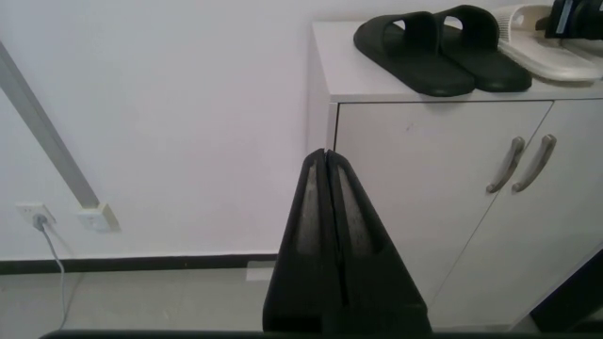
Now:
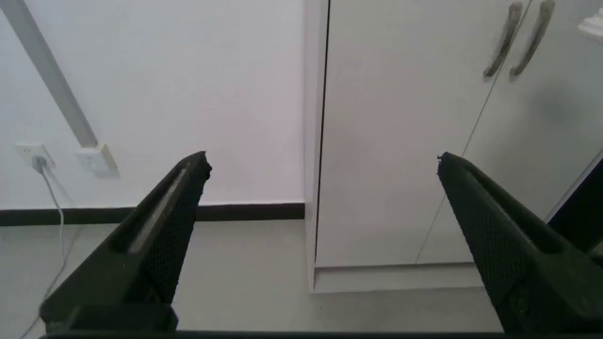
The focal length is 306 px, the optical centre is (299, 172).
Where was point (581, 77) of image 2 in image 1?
[581, 189]
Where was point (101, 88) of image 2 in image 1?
[102, 157]
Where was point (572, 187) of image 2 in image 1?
[568, 269]
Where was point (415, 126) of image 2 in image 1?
[418, 230]
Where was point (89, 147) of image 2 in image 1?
[91, 208]
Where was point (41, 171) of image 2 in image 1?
[42, 229]
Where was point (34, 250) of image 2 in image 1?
[35, 302]
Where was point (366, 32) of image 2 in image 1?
[373, 164]
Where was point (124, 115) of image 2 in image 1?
[125, 180]
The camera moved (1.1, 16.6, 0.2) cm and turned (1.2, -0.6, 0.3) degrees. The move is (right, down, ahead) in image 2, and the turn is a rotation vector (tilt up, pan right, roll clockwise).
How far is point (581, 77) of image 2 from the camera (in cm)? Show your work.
Match in image 1: (581, 189)
Lens distortion: too large to triangulate
Estimated depth ≈ 42.5 cm
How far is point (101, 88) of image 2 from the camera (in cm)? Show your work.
Match in image 1: (102, 157)
Lens distortion: small
Without the rotation = (102, 157) rotated by (-1.2, 0.6, -0.3) degrees = (107, 165)
Shift in y = 165 - 88 = 77 px
Pixels from centre = 165 - 172 = -7 px
Depth = (focal length · move down - pixels from centre · move ahead) / shift = (306 · 16.6 - (-7) · 0.2) / 77 = (5079.6 - (-1.4)) / 77 = 5081 / 77 = 66.0 cm
